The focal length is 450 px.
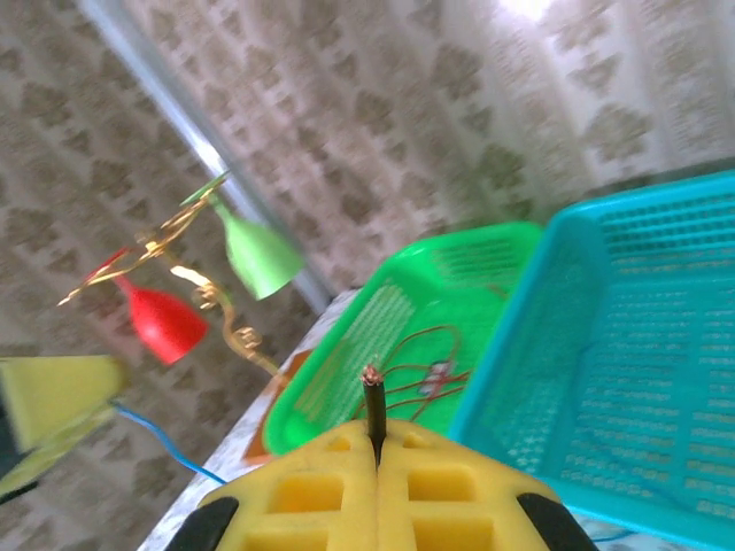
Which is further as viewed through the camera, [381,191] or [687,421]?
[381,191]

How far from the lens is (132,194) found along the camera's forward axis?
29.66 inches

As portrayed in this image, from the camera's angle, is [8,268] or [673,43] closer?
[673,43]

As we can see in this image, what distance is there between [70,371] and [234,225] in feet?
1.518

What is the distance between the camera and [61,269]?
67.1 centimetres

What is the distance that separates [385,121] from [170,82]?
42.2 cm

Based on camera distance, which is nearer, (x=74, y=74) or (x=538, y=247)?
(x=538, y=247)

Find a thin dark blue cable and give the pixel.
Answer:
(164, 442)

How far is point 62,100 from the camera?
27.35 inches

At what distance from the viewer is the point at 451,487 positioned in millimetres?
73

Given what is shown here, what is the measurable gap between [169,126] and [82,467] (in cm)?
58.0

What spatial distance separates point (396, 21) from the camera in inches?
20.90

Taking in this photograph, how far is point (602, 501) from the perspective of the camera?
258 mm

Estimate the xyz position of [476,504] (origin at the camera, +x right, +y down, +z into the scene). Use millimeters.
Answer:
(15, 32, 63)

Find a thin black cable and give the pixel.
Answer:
(373,404)

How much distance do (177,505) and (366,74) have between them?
67.9cm

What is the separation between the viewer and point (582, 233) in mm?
514

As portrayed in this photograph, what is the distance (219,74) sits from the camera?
732 millimetres

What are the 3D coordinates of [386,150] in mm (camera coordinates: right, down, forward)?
(23, -185, 669)
